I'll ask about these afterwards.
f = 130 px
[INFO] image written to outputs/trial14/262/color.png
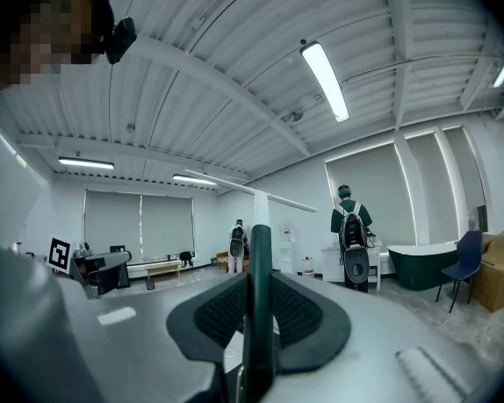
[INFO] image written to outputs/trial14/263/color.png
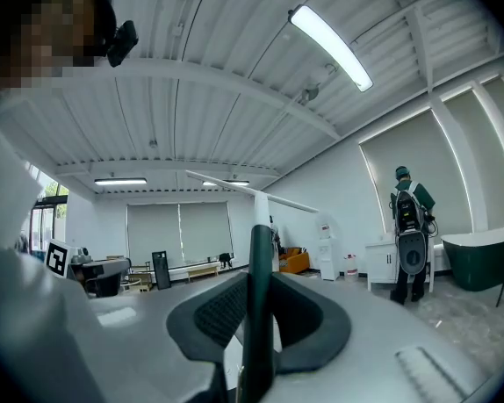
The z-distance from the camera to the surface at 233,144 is 2.5 m.
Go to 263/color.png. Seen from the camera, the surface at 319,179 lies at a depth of 2.9 m.
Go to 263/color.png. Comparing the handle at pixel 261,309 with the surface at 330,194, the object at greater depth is the surface at 330,194.
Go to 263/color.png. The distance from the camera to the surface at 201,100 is 1.4 m.
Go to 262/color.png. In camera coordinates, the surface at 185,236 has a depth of 4.4 m.
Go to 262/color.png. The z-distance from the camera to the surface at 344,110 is 1.3 m.
